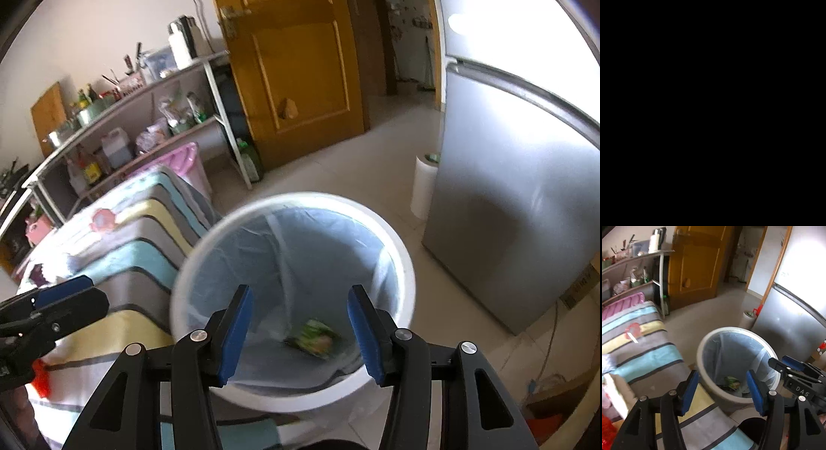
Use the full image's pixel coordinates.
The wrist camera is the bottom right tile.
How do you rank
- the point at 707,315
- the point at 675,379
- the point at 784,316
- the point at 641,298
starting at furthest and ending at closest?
1. the point at 707,315
2. the point at 641,298
3. the point at 784,316
4. the point at 675,379

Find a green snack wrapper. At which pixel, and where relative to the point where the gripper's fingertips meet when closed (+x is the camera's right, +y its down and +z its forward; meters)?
[731, 382], offset (0.057, 0.125, 0.247)

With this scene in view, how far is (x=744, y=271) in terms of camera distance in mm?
3006

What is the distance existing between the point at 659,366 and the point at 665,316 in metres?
1.05

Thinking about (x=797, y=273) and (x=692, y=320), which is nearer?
(x=797, y=273)

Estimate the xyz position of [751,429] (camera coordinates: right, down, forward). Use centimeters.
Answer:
(11.5, 29.4, 22.7)

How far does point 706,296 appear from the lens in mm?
1471

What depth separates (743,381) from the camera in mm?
387

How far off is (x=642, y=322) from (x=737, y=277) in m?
3.24

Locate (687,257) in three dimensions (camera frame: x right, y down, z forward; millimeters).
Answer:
(-299, -859, 873)

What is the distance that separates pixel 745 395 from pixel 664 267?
125.9 centimetres

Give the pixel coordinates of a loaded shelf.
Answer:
[628, 282]

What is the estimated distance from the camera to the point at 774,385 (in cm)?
21.8

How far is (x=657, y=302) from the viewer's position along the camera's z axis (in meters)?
1.13

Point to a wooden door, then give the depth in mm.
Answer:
[692,269], 1023 mm

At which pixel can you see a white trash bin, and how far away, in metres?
(701, 357), 0.250 metres

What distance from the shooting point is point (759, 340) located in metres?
0.34

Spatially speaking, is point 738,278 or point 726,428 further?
point 738,278

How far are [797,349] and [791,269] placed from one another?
511mm

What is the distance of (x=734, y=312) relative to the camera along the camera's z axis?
1.42 metres

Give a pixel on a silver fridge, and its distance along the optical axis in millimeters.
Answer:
[800,312], 446 millimeters

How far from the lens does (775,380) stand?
0.23 metres

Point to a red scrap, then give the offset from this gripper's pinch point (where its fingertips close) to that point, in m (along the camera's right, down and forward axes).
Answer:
(633, 331), offset (-0.186, -0.061, 0.054)
